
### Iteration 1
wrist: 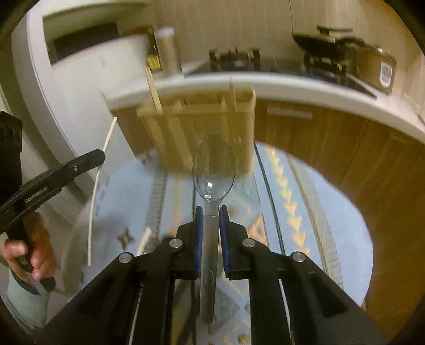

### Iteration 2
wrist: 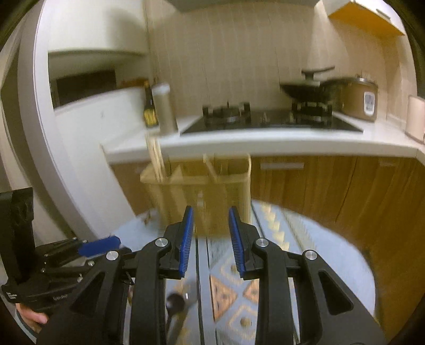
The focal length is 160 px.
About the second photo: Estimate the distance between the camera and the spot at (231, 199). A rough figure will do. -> 25cm, roughly.
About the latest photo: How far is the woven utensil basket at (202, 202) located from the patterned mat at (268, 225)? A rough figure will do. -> Best guess: 15cm.
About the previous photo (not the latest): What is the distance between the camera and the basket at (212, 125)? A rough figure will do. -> 22cm.
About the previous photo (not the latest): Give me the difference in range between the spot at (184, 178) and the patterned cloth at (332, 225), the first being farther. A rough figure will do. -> 12cm behind.
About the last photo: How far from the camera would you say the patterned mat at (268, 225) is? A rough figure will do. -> It's roughly 31cm from the lens.
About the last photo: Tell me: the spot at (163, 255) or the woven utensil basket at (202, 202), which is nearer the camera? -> Should be the spot at (163, 255).
